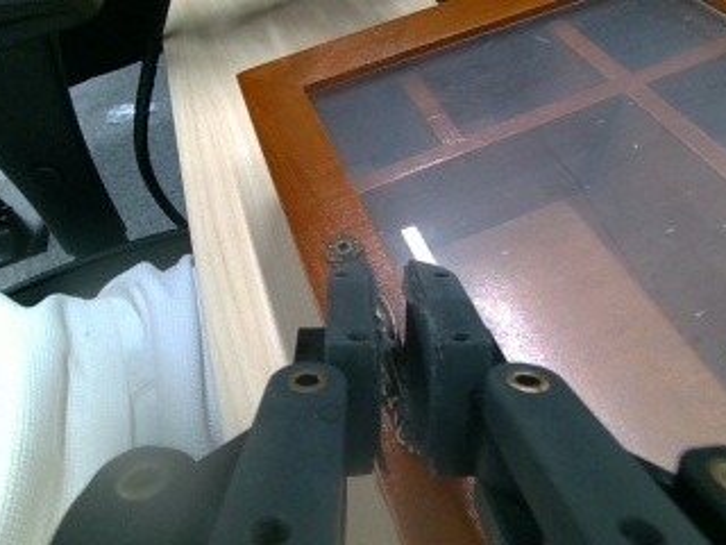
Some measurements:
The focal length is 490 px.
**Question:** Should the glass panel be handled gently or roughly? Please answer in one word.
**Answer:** Gently

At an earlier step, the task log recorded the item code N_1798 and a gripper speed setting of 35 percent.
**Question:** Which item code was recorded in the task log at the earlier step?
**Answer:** The recorded item code was N_1798.

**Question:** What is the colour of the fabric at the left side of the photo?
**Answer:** The fabric at the left side is white.

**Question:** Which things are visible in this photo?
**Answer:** The photo shows a dark gripper, a wooden-framed glass panel, a metal chain or necklace, a pale wooden surface, white fabric, and a black cable.

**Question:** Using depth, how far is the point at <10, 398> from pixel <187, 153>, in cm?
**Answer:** roughly 16.0 cm

